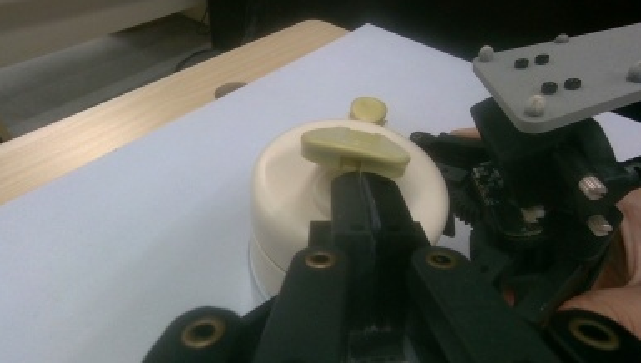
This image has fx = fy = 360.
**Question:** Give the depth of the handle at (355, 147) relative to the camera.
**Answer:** 9.7 cm

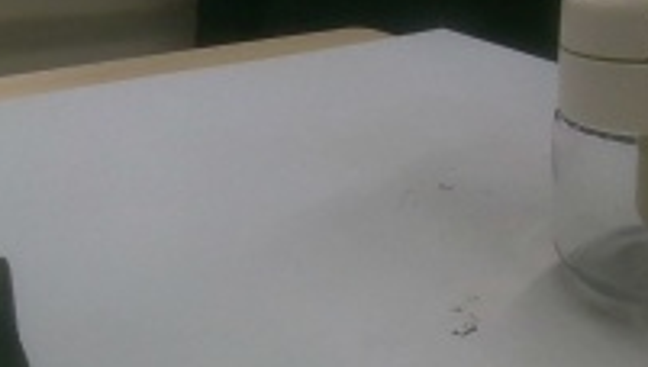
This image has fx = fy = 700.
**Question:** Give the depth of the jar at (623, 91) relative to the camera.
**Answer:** 25.0 cm

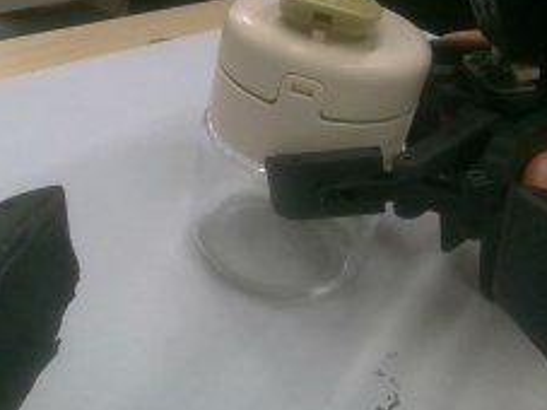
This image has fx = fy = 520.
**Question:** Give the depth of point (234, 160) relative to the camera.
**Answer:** 19.5 cm

